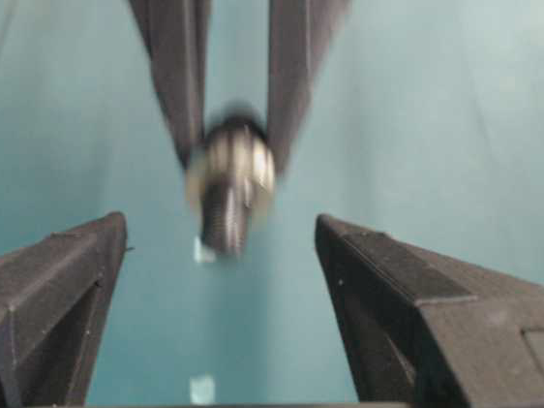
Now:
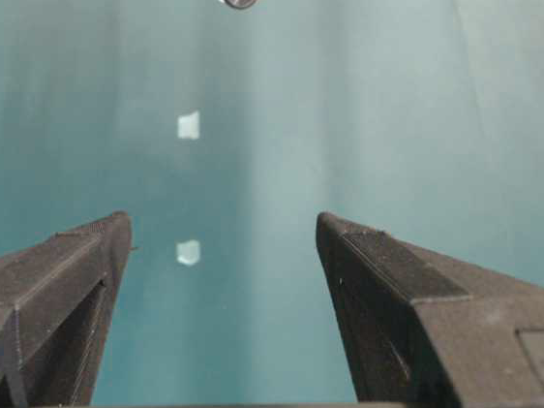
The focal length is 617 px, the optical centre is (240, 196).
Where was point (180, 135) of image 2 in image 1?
[197, 261]
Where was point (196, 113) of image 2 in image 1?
hidden
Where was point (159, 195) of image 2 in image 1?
[173, 330]
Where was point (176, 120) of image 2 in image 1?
[193, 245]
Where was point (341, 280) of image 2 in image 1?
on the gripper
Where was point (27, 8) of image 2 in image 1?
[40, 118]
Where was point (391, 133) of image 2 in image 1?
hidden
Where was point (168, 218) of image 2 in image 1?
[184, 357]
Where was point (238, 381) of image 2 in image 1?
out of view
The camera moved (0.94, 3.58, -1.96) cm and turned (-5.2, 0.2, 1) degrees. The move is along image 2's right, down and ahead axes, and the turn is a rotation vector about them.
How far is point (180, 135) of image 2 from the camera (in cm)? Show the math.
In image 1: (197, 261)
Lens distortion: small
With the camera's turn undone = (197, 261) rotated by (5.2, -0.2, -1) degrees = (196, 206)
Disparity in y = 206 − 135 = 71 px
Pixels from centre = 206 − 196 = 10 px
Depth = (focal length × move down − pixels from centre × move ahead) / disparity = (617 × 3.58 − 10 × (-1.96)) / 71 = (2208.86 − (-19.6)) / 71 = 2228.46 / 71 = 31.4 cm
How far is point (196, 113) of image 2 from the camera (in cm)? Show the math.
In image 1: hidden, so can't triangulate
Depth by eye ≈ 32.1 cm
